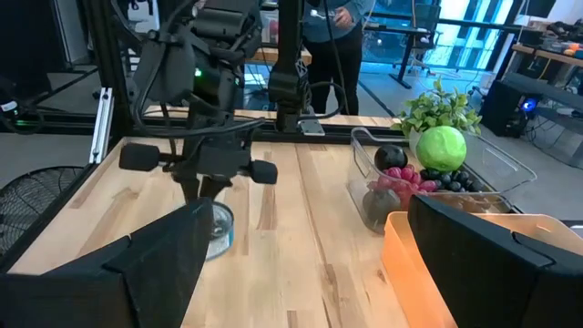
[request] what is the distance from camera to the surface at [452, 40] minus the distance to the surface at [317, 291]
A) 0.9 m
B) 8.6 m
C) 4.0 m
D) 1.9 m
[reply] C)
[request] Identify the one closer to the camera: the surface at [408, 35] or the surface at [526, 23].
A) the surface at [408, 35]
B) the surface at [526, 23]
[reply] B)
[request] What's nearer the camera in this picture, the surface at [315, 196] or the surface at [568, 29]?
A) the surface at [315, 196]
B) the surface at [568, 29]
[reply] A)
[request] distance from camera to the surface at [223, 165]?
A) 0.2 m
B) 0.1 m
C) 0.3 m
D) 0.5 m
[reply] C)
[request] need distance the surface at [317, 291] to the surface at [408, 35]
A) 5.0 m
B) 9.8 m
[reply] A)
